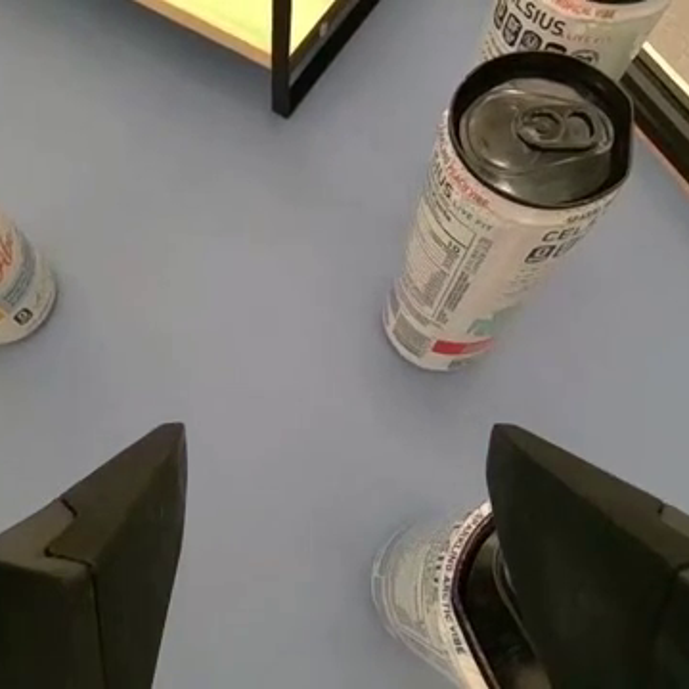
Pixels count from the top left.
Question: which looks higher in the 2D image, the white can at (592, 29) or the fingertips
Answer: the white can at (592, 29)

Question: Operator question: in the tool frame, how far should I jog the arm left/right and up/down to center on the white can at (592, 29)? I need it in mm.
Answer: 89 right; 81 up

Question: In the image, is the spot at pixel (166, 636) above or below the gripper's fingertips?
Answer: below

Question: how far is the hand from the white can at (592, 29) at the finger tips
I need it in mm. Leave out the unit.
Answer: 176

